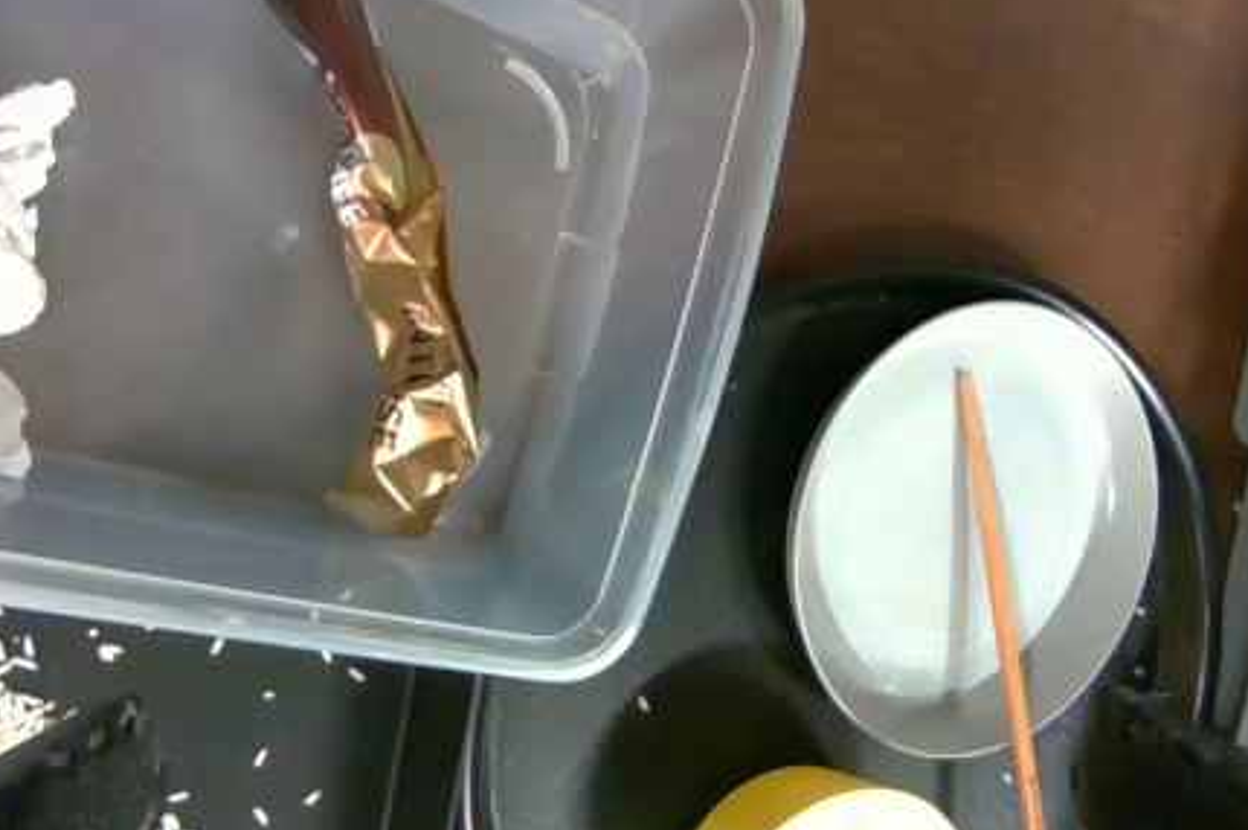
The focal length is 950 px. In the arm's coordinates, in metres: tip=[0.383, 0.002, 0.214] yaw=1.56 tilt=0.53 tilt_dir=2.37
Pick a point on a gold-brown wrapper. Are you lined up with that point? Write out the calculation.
Gold-brown wrapper: pixel (422, 448)
Where the gripper would land: (372, 472)
Error right in the image ≈ 0.014 m
Error up in the image ≈ 0.007 m
Image right, in the arm's axes = (cos(yaw), sin(yaw)) = (cos(1.56), sin(1.56)) = (0.011, 1.000)
Image up, in the arm's axes = (-sin(yaw), cos(yaw)) = (-1.000, 0.011)
Move = error right × image right + error up × image up = 0.014 × (0.011, 1.000) + 0.007 × (-1.000, 0.011) = (-0.007, 0.014) m
Target = tip + move = (0.383, 0.002) + (-0.007, 0.014) = (0.376, 0.016) m
Length of the move = √((-0.007)² + 0.014²) = 0.016 m
Lined up (within 0.02 m)? 0.016 < 0.02, so yes
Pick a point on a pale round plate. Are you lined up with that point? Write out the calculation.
Pale round plate: pixel (892, 607)
Where the gripper would land: (372, 472)
Error right in the image ≈ 0.210 m
Error up in the image ≈ -0.071 m
Image right, in the arm's axes = (cos(yaw), sin(yaw)) = (cos(1.56), sin(1.56)) = (0.011, 1.000)
Image up, in the arm's axes = (-sin(yaw), cos(yaw)) = (-1.000, 0.011)
Move = error right × image right + error up × image up = 0.210 × (0.011, 1.000) + (-0.071) × (-1.000, 0.011) = (0.073, 0.209) m
Target = tip + move = (0.383, 0.002) + (0.073, 0.209) = (0.456, 0.211) m
Length of the move = √(0.073² + 0.209²) = 0.221 m
Lined up (within 0.02 m)? 0.221 ≥ 0.02, so no
